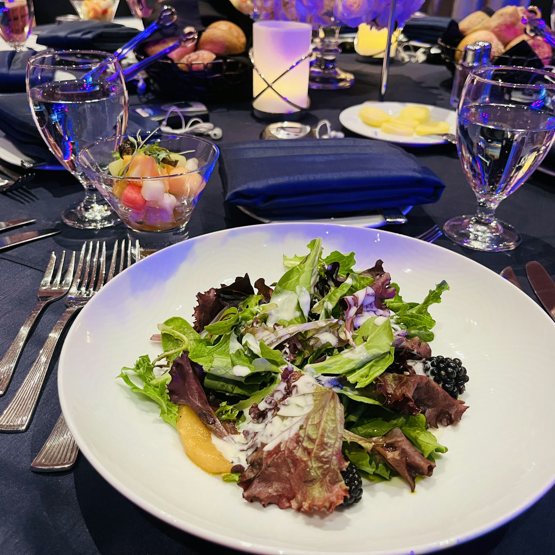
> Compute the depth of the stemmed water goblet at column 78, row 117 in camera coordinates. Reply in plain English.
The distance from the camera to the stemmed water goblet at column 78, row 117 comes out to 65.5 centimeters.
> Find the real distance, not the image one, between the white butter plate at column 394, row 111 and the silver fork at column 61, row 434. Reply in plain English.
Straight-line distance, the white butter plate at column 394, row 111 to the silver fork at column 61, row 434: 61.4 centimeters.
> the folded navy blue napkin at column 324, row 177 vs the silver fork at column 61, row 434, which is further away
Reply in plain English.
Of the folded navy blue napkin at column 324, row 177 and the silver fork at column 61, row 434, the one with the larger depth is the folded navy blue napkin.
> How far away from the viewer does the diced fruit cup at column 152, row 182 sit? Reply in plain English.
Looking through the camera, the diced fruit cup at column 152, row 182 is about 58.2 centimeters away.
